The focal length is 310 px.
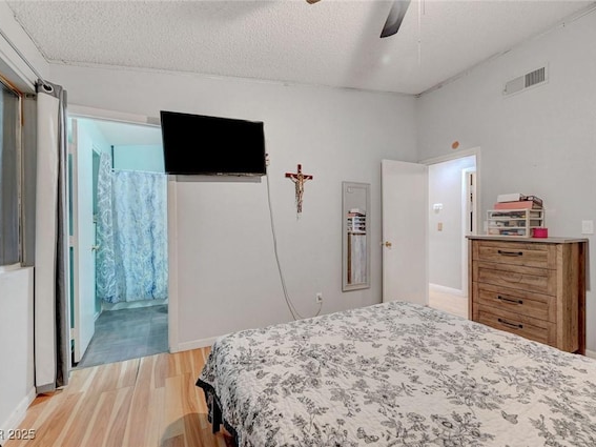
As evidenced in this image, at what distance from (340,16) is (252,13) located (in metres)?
0.63

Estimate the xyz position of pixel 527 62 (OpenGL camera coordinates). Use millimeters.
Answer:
(2096, 1470, -2701)

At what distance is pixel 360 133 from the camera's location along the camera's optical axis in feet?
12.0

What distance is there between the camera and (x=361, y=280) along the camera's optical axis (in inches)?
143

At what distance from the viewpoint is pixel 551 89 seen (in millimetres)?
2550

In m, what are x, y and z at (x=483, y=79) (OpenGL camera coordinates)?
(1.92, 1.50, -3.09)

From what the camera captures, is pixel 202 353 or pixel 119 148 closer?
pixel 202 353

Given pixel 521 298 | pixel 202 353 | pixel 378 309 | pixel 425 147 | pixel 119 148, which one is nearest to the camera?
pixel 378 309

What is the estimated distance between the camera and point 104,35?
7.95 feet

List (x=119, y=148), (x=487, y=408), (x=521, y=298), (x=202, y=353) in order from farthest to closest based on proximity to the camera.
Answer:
1. (x=119, y=148)
2. (x=202, y=353)
3. (x=521, y=298)
4. (x=487, y=408)

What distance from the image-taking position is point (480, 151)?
3168mm

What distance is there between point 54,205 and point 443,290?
508cm

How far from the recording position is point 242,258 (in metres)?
3.17

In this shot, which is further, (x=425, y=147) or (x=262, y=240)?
(x=425, y=147)

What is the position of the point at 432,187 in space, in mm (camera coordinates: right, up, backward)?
(2367, 627, -5268)

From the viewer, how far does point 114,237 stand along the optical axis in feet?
14.2

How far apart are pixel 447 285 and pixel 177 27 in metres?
4.90

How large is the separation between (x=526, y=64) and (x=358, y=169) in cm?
184

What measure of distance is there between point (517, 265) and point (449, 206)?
8.63 feet

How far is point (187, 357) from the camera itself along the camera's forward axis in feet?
9.26

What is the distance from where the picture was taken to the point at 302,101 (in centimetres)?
338

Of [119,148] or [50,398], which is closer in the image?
[50,398]

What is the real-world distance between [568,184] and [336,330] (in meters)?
2.37
